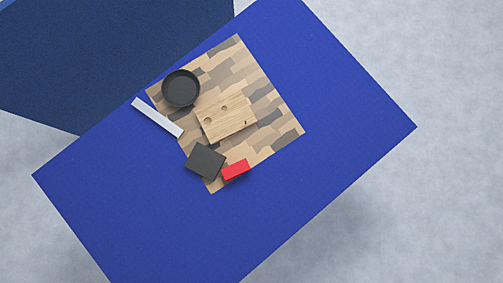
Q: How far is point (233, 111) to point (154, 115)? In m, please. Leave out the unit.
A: 0.220
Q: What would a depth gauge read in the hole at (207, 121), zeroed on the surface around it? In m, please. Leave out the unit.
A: 0.011
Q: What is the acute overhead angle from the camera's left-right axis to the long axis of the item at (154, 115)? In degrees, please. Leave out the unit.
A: 35
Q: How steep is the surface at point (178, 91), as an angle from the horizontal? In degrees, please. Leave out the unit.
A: 0
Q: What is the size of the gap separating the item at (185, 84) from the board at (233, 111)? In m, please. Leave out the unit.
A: 0.024
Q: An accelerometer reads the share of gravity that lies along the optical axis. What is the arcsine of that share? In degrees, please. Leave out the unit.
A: 82
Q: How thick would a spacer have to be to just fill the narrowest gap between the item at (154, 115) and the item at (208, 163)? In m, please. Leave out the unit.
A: 0.050
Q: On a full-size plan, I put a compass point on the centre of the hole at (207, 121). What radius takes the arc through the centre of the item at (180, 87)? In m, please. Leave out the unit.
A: 0.120
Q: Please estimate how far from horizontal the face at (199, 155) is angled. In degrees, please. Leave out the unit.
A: 0
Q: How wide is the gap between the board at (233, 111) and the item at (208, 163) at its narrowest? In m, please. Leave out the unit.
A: 0.010
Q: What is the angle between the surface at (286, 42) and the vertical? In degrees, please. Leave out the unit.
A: 90
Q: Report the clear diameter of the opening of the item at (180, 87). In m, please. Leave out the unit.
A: 0.104
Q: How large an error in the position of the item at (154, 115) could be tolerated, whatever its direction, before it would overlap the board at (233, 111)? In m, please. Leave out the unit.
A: 0.049
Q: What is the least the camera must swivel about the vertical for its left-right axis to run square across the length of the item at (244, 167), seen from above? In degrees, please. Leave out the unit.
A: 64
